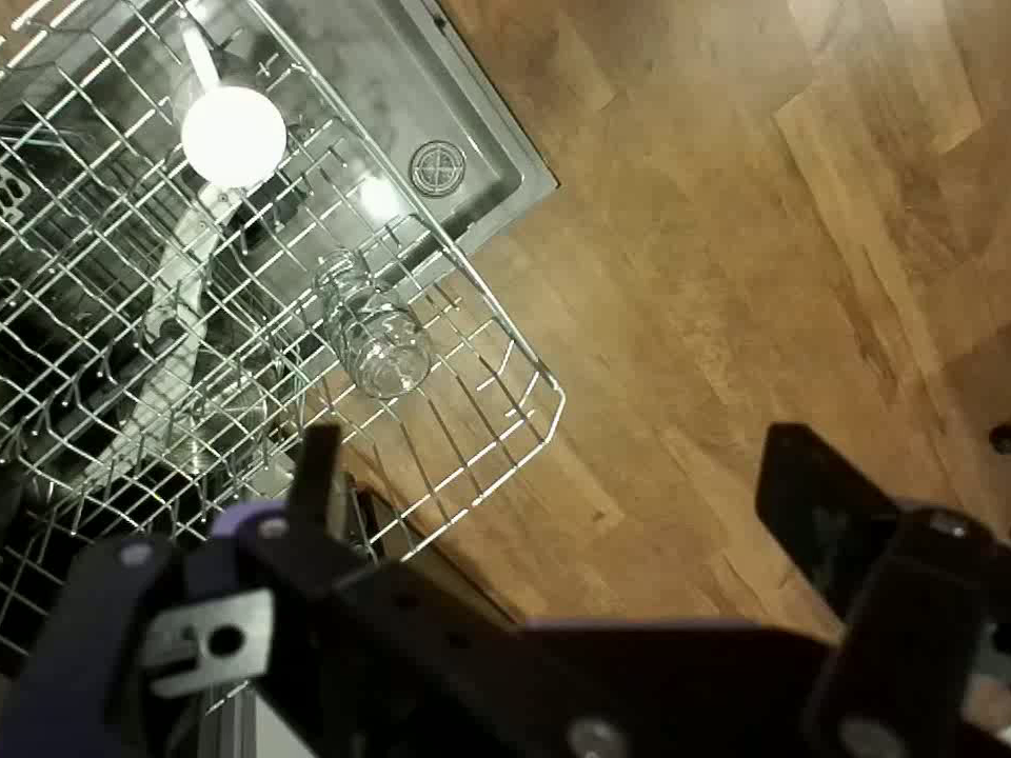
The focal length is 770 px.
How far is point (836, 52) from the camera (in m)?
1.42
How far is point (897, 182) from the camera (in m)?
1.58
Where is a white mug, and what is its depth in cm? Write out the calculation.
Position in the image: (232, 119)
Endpoints: (190, 106), (275, 107)
Apparent size = √((275 − 190)² + (107 − 106)²) = 85 px
Physical size ≈ 6.5 cm
Distance from the camera = focal length × physical size / apparent size = 770 × 6.5 / 85 = 58.9 cm
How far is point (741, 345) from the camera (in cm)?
169.9
